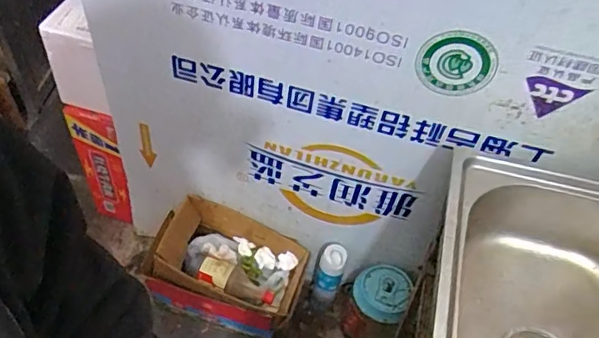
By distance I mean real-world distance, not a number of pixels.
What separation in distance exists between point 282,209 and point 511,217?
55.4 centimetres

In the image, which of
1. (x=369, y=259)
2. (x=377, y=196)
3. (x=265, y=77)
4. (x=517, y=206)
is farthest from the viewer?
(x=369, y=259)

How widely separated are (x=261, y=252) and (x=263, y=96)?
489mm

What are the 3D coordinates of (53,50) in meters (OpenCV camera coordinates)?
(-0.569, -0.274, 1.164)

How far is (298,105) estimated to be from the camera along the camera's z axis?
1036 mm

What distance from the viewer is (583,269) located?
2.985 ft

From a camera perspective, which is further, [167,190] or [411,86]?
[167,190]

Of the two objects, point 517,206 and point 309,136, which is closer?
point 517,206

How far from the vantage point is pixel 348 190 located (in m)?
1.18

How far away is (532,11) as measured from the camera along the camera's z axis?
0.78 meters

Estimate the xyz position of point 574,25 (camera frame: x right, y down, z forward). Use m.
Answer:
(0.383, -0.200, 0.775)

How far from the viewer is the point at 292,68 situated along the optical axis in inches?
38.22

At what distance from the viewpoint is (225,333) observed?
146.2 cm

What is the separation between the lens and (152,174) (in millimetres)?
1351

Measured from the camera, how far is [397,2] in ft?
2.68

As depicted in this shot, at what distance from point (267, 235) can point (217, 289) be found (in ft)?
0.67

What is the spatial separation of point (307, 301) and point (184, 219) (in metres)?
0.44

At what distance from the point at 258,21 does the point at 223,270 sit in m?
0.65

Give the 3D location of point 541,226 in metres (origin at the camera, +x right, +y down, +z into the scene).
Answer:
(0.408, 0.099, 0.923)

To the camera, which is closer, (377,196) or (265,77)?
(265,77)

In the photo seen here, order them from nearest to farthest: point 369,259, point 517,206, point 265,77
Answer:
point 517,206
point 265,77
point 369,259

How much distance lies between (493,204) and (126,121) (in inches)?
32.74

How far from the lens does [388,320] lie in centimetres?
123.6
